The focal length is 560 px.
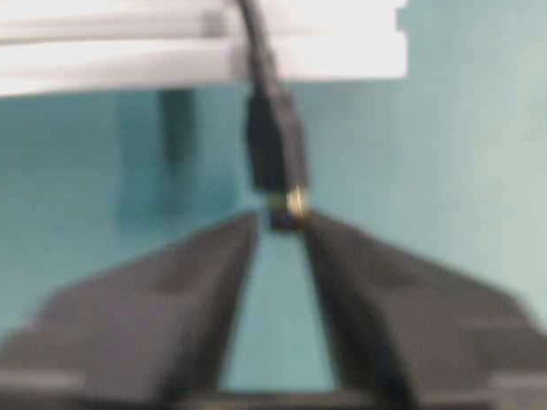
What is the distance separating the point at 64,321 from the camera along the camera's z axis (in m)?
0.106

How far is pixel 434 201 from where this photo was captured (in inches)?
7.81

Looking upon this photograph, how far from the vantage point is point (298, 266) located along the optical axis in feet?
0.642

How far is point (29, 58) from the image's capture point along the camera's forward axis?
139 mm

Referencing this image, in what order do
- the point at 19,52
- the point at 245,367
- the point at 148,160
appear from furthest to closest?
the point at 245,367 > the point at 148,160 > the point at 19,52

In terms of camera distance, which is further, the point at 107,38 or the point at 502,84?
the point at 502,84

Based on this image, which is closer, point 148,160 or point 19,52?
point 19,52

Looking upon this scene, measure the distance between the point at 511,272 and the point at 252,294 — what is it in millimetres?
107

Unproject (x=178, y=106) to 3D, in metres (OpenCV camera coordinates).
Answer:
(-0.030, -0.031, 0.176)

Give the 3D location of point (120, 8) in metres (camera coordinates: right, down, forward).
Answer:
(-0.039, -0.050, 0.142)

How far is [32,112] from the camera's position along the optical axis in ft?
0.554

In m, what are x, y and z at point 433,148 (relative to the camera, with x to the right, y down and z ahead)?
(0.055, -0.019, 0.194)

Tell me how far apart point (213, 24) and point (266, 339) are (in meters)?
0.110

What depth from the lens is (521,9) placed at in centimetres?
18.8

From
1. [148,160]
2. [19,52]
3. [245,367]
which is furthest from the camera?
[245,367]

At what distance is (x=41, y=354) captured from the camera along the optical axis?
96mm

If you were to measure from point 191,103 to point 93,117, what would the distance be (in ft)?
0.099

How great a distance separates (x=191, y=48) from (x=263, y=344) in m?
0.108

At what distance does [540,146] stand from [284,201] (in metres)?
0.113

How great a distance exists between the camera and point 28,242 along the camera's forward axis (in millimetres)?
178

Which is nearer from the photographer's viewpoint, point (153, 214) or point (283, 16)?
point (283, 16)

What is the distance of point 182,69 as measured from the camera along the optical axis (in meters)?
0.144
